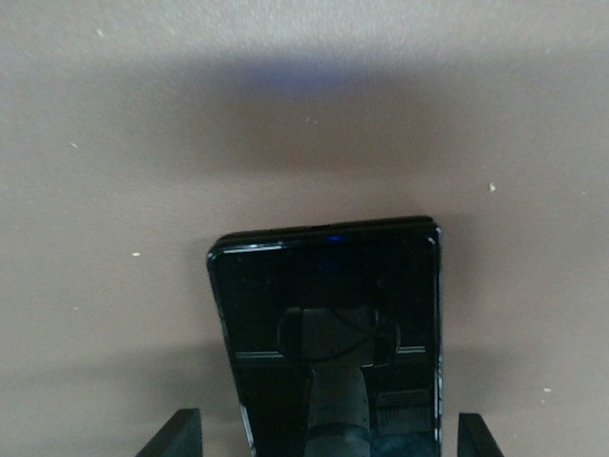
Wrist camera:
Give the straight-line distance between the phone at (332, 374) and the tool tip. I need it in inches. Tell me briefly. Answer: The gap between the jaw tips and the phone at (332, 374) is about 1.1 inches.
